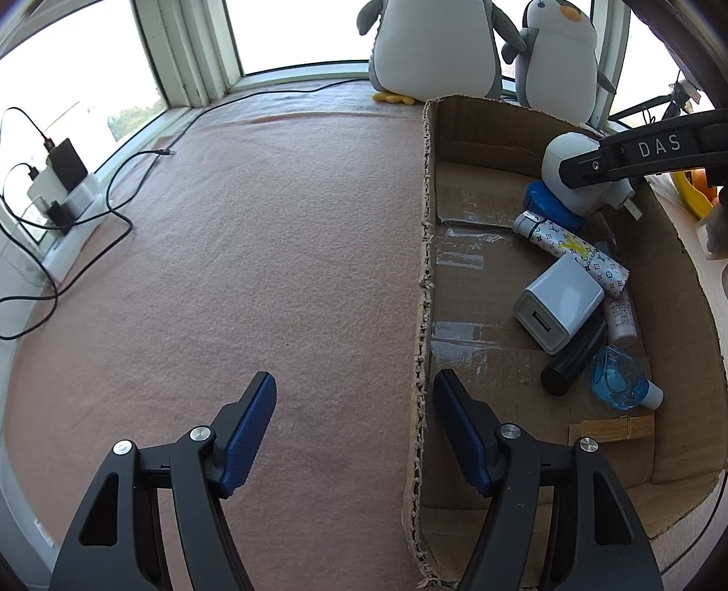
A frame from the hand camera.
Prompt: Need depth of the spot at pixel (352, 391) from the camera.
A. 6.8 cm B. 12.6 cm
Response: B.

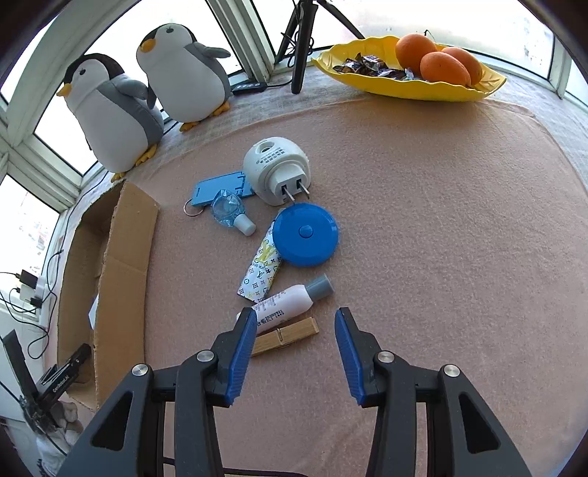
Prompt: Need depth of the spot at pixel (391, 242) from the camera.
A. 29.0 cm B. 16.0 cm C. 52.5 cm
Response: B.

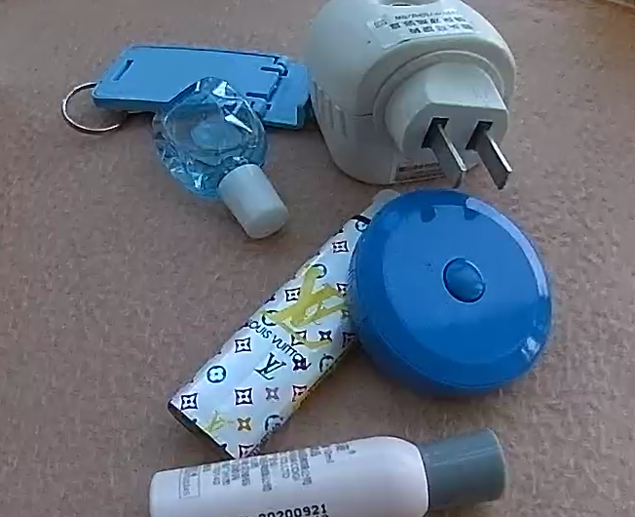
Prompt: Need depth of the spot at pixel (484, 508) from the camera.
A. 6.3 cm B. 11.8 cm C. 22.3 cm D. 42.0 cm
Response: B.

